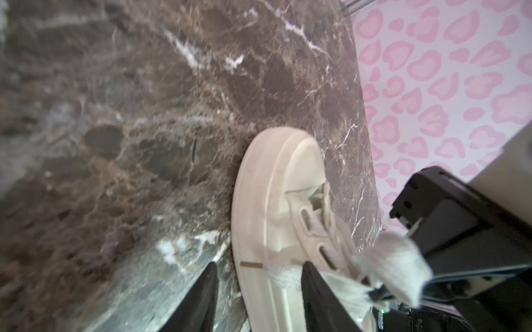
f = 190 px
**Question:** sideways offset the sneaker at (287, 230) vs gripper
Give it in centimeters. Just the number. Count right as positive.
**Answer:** 2.2

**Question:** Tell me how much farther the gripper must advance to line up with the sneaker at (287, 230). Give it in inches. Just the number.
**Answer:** 1.6

